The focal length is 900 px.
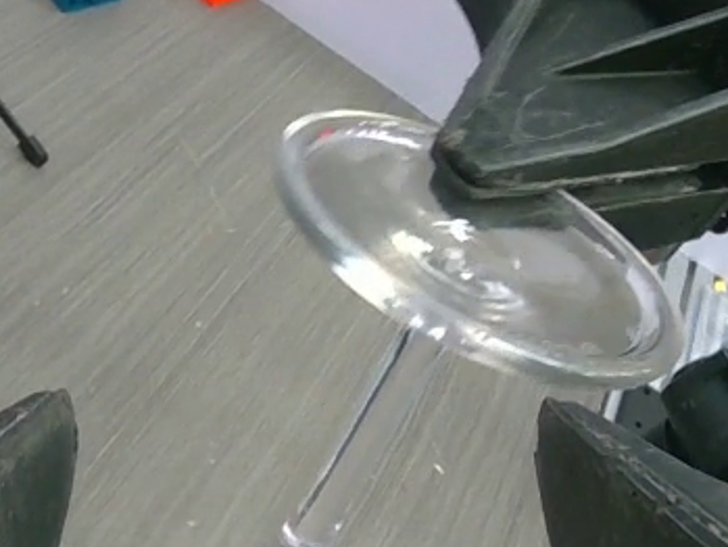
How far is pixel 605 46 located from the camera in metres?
0.20

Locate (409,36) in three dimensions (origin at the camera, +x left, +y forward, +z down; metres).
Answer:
(-0.043, 0.872, -0.226)

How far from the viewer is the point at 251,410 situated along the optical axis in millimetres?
592

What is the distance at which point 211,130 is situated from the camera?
743 millimetres

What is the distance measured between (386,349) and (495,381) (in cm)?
9.3

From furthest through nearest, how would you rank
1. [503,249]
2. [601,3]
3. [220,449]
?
[220,449] → [601,3] → [503,249]

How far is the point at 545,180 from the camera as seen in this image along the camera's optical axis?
0.546ft

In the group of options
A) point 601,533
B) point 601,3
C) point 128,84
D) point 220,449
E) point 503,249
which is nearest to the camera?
point 601,533

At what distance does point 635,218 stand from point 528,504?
0.49 meters

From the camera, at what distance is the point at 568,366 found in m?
0.12

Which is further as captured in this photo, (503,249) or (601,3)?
(601,3)

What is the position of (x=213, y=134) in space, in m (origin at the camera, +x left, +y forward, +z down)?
(0.125, 0.742, -0.114)

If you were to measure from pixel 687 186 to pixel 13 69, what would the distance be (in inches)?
24.32

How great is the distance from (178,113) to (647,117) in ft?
1.99

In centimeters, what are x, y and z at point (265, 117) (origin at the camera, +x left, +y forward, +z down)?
(8.6, 78.3, -13.4)

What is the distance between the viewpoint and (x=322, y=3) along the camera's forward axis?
890 mm

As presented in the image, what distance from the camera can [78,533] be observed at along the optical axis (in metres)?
0.49

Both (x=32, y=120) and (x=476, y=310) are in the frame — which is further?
(x=32, y=120)

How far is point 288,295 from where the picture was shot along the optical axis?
670 millimetres

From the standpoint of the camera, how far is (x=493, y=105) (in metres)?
0.17

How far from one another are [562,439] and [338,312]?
0.55 m

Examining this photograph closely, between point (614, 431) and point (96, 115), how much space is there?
0.64m

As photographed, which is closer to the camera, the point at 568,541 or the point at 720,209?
the point at 568,541
